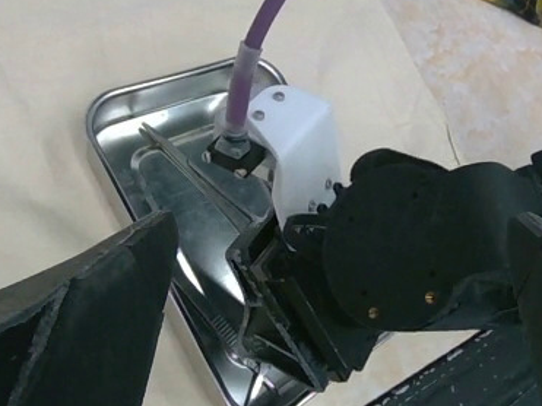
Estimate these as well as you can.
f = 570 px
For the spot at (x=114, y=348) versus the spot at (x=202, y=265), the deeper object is the spot at (x=202, y=265).
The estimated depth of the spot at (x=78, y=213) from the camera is 398 millimeters.
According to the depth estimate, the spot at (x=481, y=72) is 631 millimeters from the camera.
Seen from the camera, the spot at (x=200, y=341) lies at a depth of 398 millimeters.
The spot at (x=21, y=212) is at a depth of 383 millimeters.
